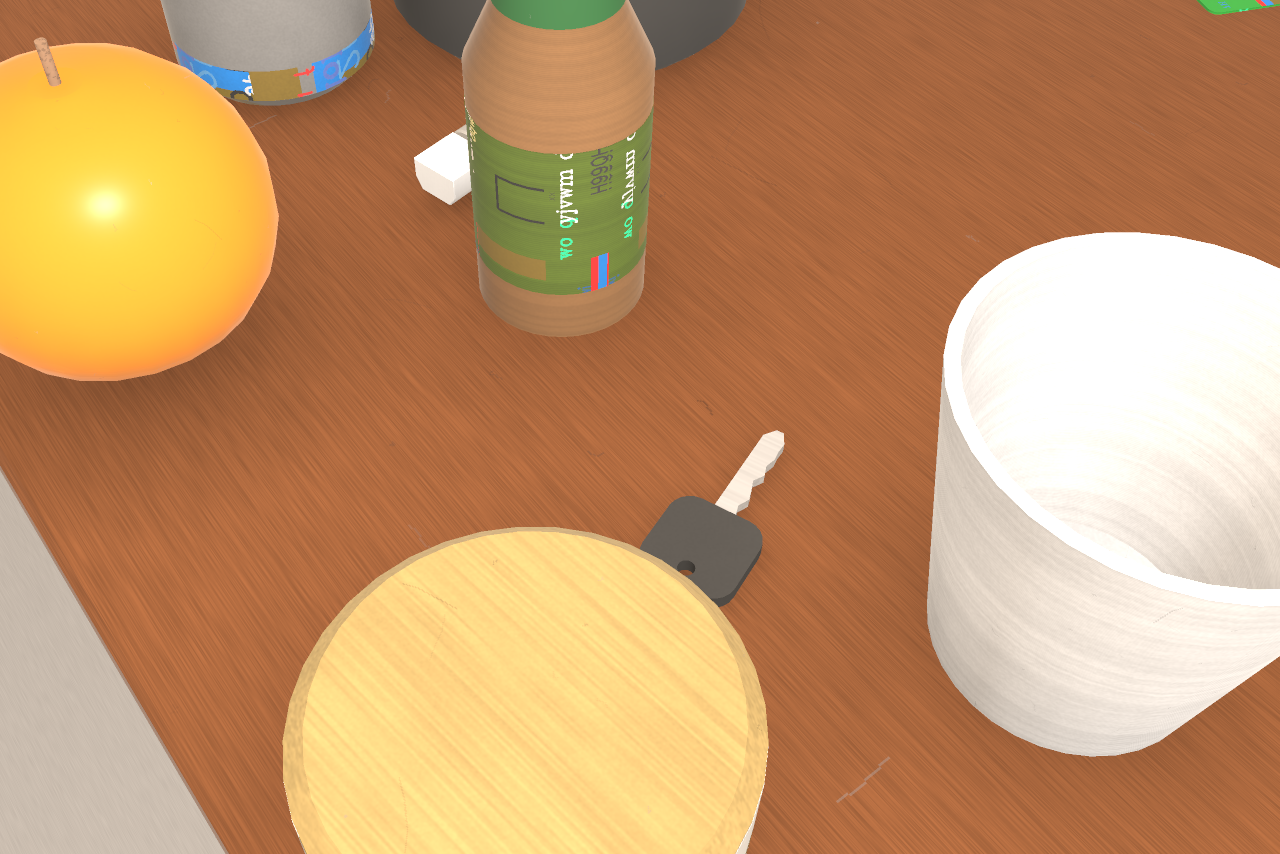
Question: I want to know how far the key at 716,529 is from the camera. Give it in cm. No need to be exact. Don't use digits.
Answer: Twenty-nine centimetres

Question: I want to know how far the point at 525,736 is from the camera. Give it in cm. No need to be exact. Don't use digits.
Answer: Twenty-two centimetres

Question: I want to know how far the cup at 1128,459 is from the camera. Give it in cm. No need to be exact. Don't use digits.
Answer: Twenty-eight centimetres

